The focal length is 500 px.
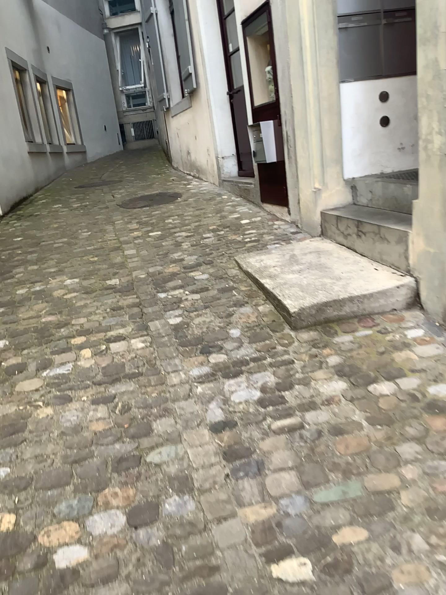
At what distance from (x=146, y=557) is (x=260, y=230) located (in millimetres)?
2823

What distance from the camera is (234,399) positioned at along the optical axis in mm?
1973

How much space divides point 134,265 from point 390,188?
1804mm

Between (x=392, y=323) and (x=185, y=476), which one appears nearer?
(x=185, y=476)

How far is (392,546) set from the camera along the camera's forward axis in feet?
4.42

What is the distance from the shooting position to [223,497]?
5.07ft

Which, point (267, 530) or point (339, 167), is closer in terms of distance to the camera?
point (267, 530)

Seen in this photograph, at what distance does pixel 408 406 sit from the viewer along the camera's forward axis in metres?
1.84

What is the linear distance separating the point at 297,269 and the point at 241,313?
0.49 metres

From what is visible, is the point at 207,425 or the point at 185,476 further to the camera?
the point at 207,425

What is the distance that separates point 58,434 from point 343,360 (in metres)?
1.20

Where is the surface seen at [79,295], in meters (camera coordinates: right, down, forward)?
(-0.89, 0.03, 3.10)

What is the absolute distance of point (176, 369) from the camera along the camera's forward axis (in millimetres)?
2201

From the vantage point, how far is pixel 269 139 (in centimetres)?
398

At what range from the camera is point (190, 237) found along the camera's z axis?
3965mm

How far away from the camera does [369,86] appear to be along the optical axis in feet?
10.9

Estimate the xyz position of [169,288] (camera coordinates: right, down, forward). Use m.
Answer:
(-0.32, -0.02, 3.01)

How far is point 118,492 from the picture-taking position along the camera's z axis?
1.59 meters

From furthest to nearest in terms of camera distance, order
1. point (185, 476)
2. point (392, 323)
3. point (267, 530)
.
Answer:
point (392, 323), point (185, 476), point (267, 530)

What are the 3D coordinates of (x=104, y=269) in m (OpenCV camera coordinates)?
(-0.83, -0.15, 3.50)

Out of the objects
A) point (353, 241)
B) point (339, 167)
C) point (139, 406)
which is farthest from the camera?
point (339, 167)

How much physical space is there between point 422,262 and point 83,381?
64.7 inches

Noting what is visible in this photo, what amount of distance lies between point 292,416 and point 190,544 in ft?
2.06
